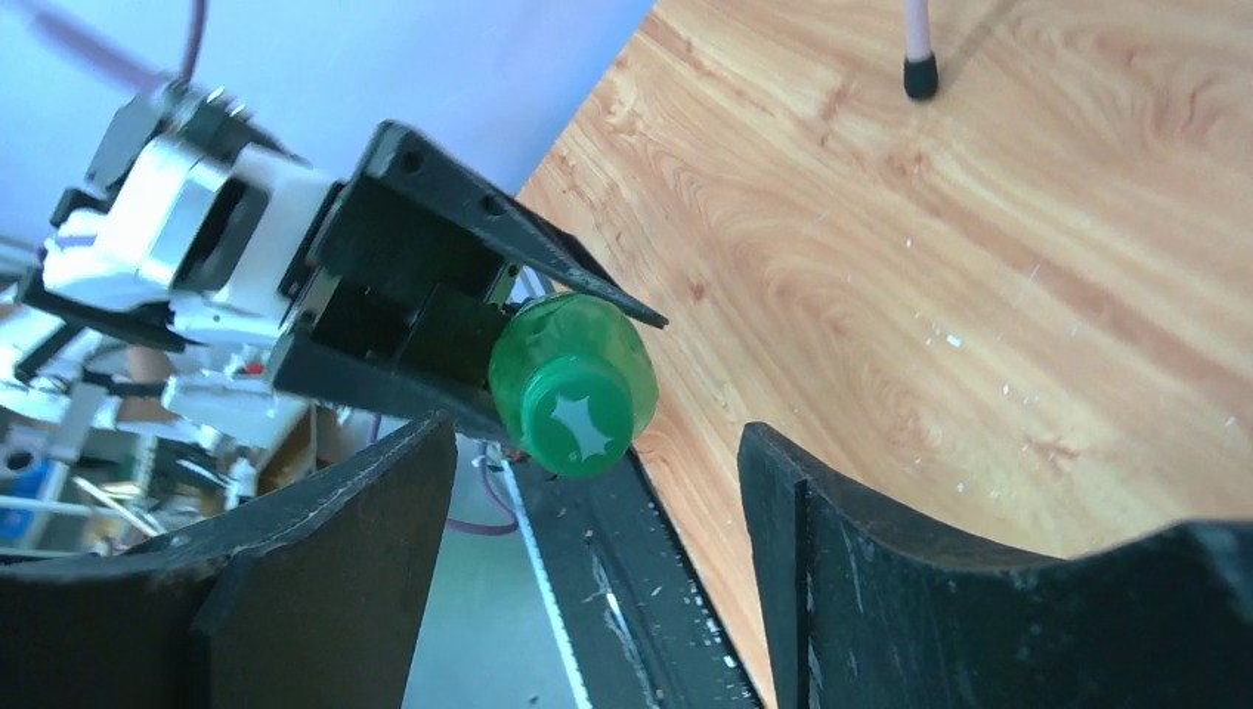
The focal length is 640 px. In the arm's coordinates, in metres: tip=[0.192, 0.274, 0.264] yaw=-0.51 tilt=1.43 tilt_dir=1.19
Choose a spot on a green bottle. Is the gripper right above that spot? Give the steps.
Green bottle: pixel (572, 380)
Going straight down, the gripper lands at: (953, 564)
Offset right in the image ≈ -0.010 m
Offset up in the image ≈ 0.016 m
Image right, in the arm's axes = (cos(yaw), sin(yaw)) = (cos(-0.51), sin(-0.51)) = (0.873, -0.488)
Image up, in the arm's axes = (-sin(yaw), cos(yaw)) = (0.488, 0.873)
Move = offset right * image right + offset up * image up = -0.010 * (0.873, -0.488) + 0.016 * (0.488, 0.873) = (-0.001, 0.019) m
New position = tip + move = (0.192, 0.274) + (-0.001, 0.019) = (0.191, 0.293) m
Length of the move = sqrt((-0.001)^2 + 0.019^2) = 0.019 m
Lined up (within 0.02 m)? 0.019 < 0.02, so yes
